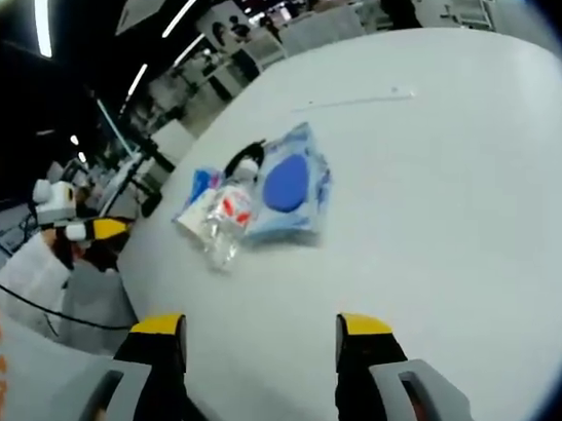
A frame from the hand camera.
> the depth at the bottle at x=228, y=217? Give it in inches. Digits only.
11.7
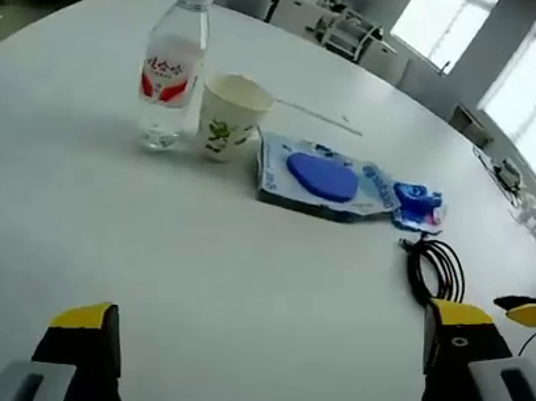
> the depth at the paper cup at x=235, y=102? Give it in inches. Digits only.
10.8
